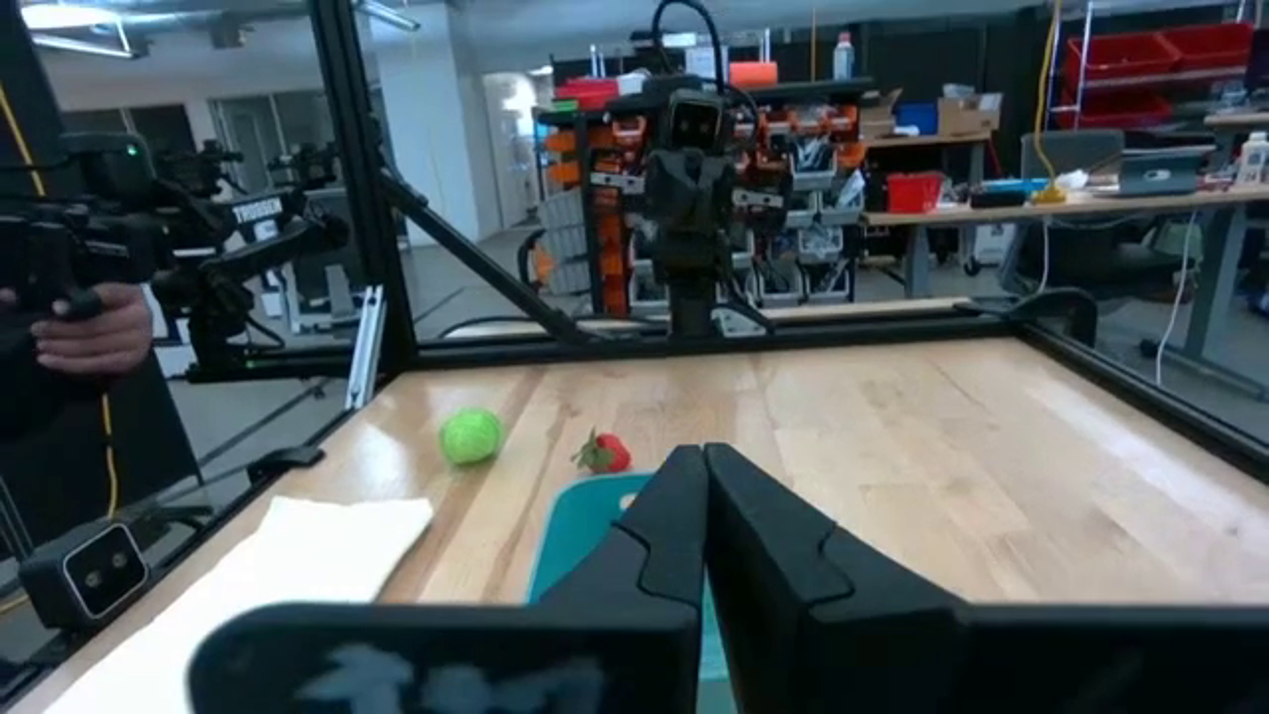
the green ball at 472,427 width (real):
5 cm
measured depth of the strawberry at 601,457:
50 cm
